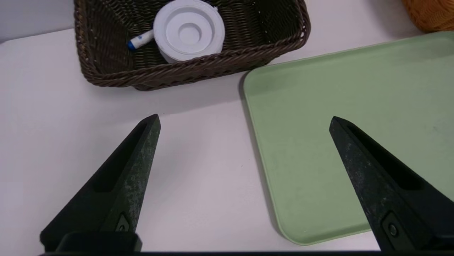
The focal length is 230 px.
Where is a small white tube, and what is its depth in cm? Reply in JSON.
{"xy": [140, 38], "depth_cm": 37.6}
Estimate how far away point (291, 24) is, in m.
0.315
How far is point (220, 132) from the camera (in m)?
0.357
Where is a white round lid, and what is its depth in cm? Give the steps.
Pixel: (188, 30)
Endpoints: (154, 35), (223, 21)
Size in pixels = √((223 − 154)² + (35 − 21)²) = 70 px
Real size ≈ 10.8 cm
Depth = focal length × real size ÷ size in pixels = 230 × 10.8 ÷ 70 = 35.5 cm
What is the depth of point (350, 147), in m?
0.103
